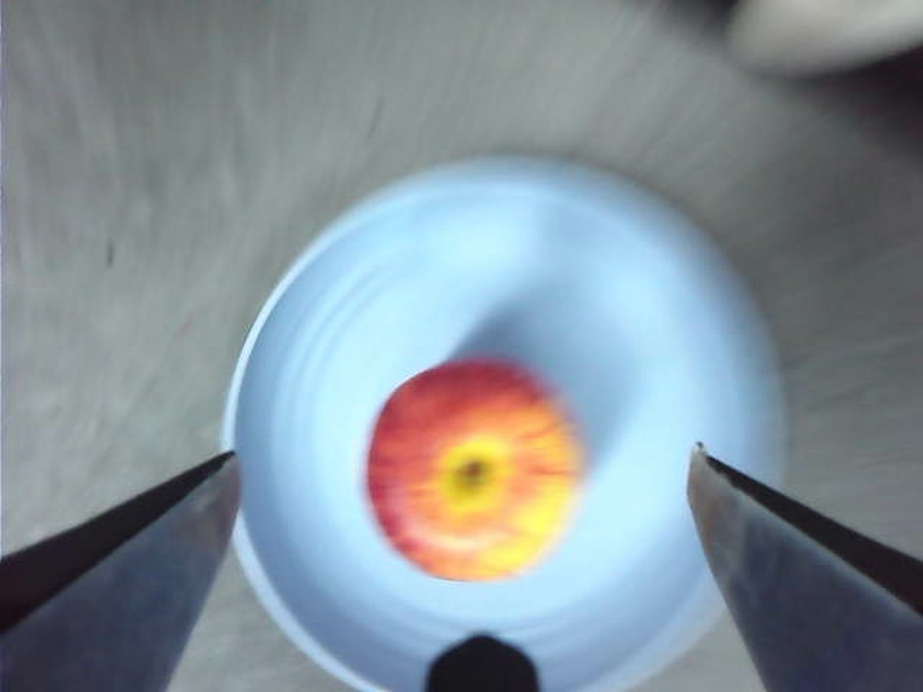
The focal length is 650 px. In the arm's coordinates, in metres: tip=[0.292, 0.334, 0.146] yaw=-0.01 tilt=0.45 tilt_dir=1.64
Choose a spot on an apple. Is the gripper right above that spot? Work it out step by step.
Apple: at (475, 470)
Spot straight below the gripper: (477, 445)
Gap right in the image ≈ -0.001 m
Gap up in the image ≈ -0.007 m
Image right, in the arm's axes = (cos(yaw), sin(yaw)) = (cos(-0.01), sin(-0.01)) = (1.000, -0.010)
Image up, in the arm's axes = (-sin(yaw), cos(yaw)) = (0.010, 1.000)
Move = gap right × image right + gap up × image up = -0.001 × (1.000, -0.010) + (-0.007) × (0.010, 1.000) = (-0.001, -0.007) m
Target = tip + move = (0.292, 0.334) + (-0.001, -0.007) = (0.291, 0.327) m
Length of the move = √((-0.001)² + (-0.007)²) = 0.007 m
Lined up (within 0.02 m)? 0.007 < 0.02, so yes
